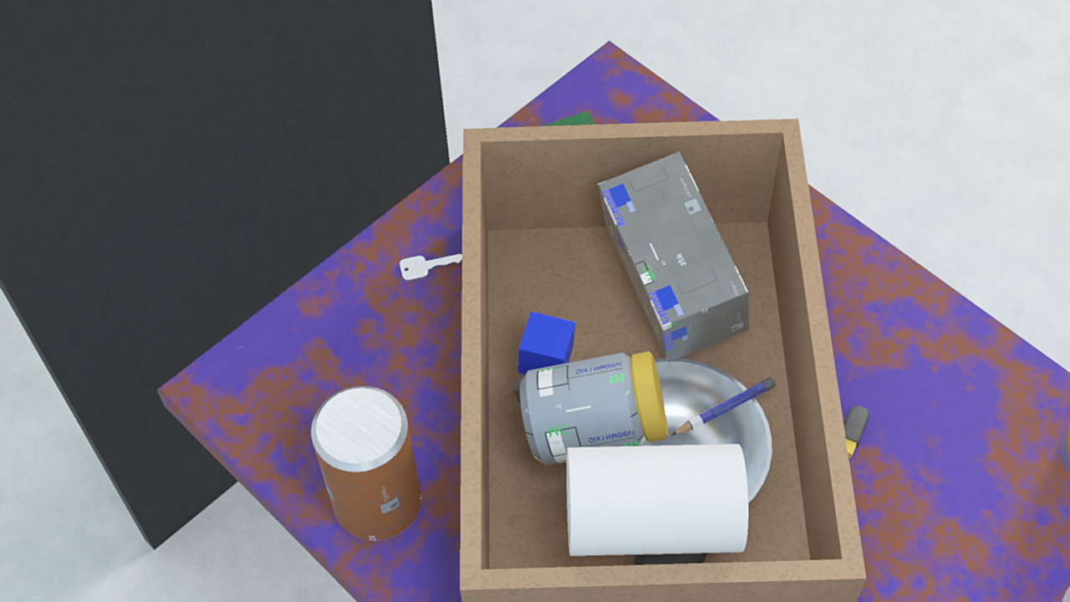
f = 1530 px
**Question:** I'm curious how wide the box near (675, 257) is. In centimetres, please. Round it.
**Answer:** 7 cm

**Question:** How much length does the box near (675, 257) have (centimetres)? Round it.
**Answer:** 14 cm

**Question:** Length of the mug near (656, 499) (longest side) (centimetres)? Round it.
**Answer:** 11 cm

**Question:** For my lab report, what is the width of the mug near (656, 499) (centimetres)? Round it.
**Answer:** 7 cm

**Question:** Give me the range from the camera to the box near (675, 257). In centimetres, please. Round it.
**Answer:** 112 cm

